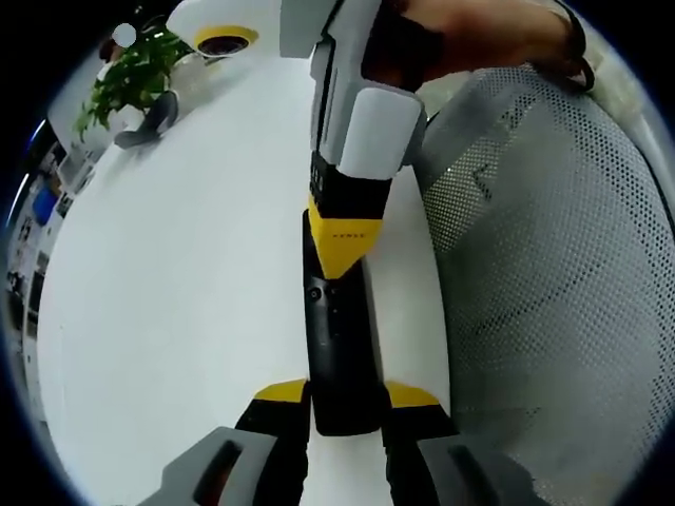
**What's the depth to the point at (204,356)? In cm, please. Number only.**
12.8

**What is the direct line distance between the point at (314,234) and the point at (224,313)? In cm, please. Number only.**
9.8

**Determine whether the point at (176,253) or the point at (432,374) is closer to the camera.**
point at (432,374)

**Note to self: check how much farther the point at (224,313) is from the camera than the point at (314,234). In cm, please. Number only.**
4.4

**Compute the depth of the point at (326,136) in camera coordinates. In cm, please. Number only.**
6.1

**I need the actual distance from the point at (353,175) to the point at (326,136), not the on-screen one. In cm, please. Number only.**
1.6

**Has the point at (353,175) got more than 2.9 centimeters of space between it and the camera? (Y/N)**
Y

